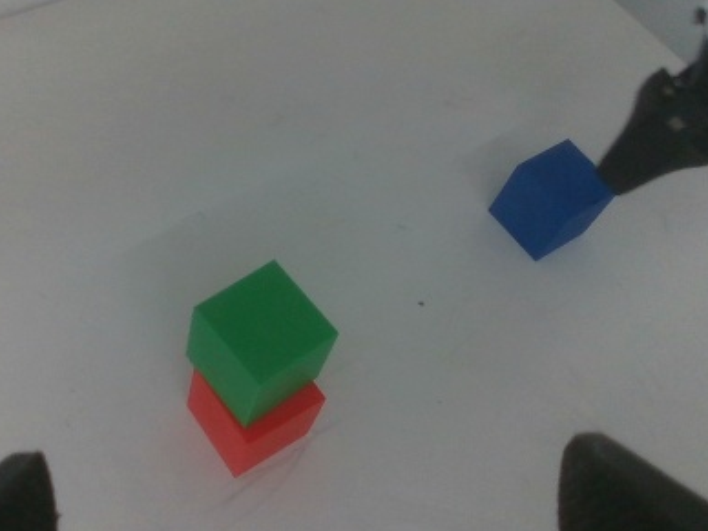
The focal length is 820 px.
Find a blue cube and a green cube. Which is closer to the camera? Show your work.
Blue cube: at (555, 196), depth ≈ 53.6 cm
Green cube: at (263, 334), depth ≈ 38.0 cm
Comparison: 38.0 < 53.6
Closer to the camera: green cube
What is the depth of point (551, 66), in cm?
68.7
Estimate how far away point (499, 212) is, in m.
0.58
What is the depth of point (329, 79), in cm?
64.3
